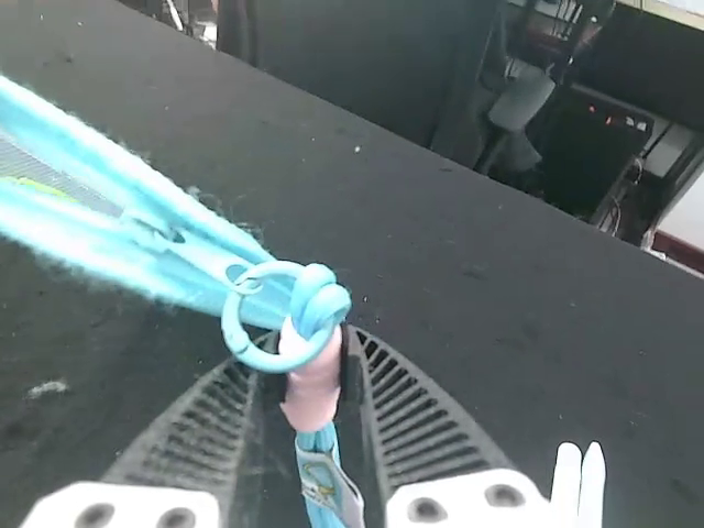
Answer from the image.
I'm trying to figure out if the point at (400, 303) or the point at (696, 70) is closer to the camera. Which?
point at (400, 303)

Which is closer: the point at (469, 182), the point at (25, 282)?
point at (25, 282)

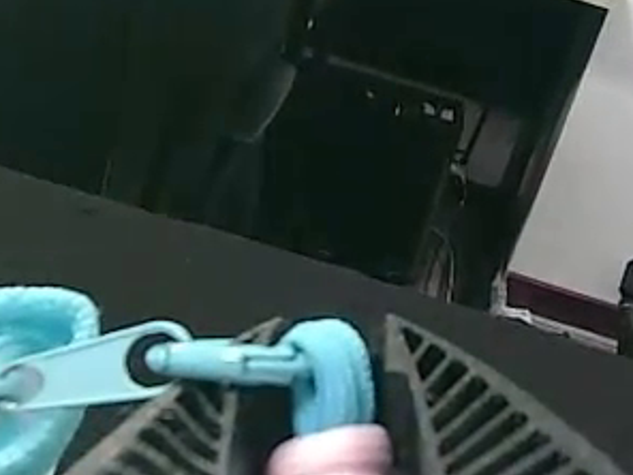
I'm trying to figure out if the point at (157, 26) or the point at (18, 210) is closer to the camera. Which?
point at (18, 210)

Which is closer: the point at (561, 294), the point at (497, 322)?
point at (497, 322)

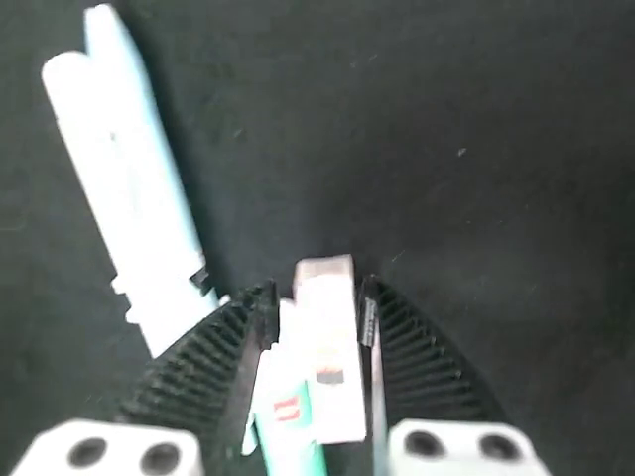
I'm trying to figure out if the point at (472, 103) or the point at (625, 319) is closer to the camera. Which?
point at (472, 103)

